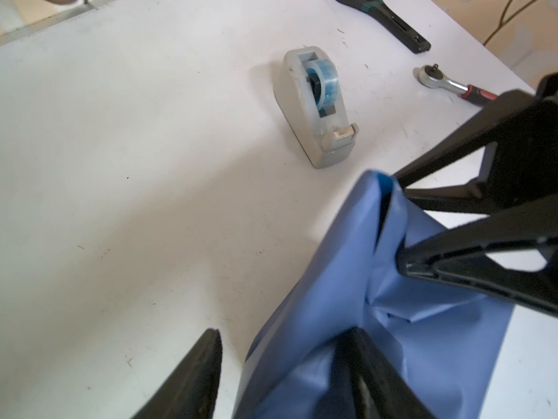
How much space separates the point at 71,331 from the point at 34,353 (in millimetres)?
24

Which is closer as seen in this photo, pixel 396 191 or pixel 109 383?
pixel 396 191

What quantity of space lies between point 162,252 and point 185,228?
0.028 meters

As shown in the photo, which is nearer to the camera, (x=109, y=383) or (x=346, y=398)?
(x=346, y=398)

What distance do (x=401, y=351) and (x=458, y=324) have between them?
0.034 meters

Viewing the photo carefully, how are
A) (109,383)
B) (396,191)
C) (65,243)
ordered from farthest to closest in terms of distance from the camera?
(65,243), (109,383), (396,191)

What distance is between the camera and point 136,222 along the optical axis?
22.1 centimetres

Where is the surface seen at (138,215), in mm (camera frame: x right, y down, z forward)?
(-131, 5, 223)

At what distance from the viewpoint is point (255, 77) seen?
0.295 m

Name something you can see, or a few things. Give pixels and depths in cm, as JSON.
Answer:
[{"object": "grey tape dispenser", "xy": [314, 105], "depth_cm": 24.9}]

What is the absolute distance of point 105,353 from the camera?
0.188m

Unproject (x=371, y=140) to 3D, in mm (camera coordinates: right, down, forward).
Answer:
(121, -84, 298)

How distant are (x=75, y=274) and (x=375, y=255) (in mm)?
236

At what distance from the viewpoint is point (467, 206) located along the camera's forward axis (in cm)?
14.0

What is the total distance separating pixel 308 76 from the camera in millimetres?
245

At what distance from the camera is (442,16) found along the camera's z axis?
413mm

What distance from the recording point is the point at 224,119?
0.883 ft

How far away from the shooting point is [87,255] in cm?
20.6
